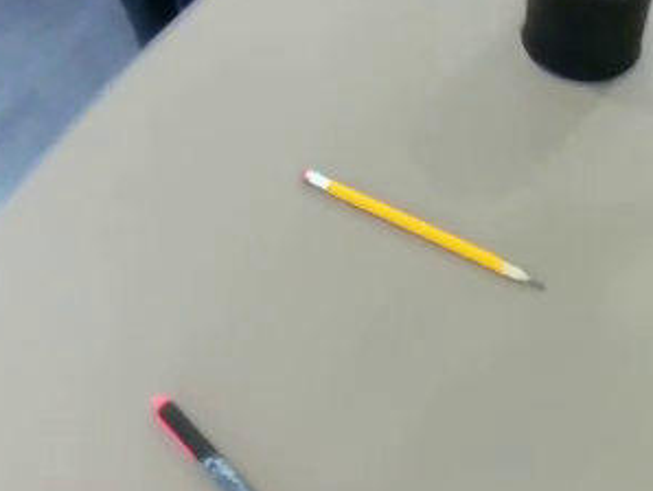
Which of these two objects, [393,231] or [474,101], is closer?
[393,231]

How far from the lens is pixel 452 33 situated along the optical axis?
0.53 meters

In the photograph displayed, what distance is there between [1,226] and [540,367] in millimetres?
365

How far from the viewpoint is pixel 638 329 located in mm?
414

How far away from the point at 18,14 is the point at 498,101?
189.2 cm

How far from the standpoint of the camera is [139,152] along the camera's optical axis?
1.719 ft

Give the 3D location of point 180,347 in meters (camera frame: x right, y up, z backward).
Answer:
(-0.085, -0.057, -0.454)

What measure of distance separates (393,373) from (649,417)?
0.464 ft

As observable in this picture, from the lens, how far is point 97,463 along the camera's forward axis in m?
0.43

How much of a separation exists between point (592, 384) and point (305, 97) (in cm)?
26.0

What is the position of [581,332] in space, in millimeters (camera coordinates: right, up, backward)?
(140, -46, -419)

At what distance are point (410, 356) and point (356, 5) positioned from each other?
0.26 m

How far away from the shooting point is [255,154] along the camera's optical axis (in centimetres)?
50.6

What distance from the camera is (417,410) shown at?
16.31 inches

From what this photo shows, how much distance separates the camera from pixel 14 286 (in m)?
0.49

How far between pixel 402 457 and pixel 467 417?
41 mm

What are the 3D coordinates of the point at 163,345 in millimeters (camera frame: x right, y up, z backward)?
(-96, -56, -457)

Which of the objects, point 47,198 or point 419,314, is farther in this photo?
point 47,198

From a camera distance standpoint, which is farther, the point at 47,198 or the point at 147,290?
the point at 47,198

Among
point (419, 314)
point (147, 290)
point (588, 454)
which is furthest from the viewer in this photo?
point (147, 290)

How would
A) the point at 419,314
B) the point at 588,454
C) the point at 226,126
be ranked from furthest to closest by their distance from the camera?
the point at 226,126
the point at 419,314
the point at 588,454

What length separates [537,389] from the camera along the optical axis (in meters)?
0.41

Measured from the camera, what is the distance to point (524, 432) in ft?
1.31
